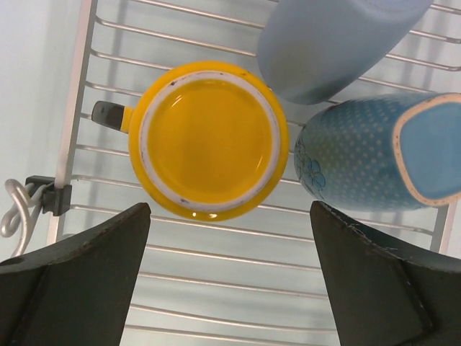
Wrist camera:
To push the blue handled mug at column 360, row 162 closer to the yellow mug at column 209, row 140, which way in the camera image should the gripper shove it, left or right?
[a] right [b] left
b
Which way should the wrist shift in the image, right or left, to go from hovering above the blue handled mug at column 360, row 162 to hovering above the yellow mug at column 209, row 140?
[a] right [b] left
b
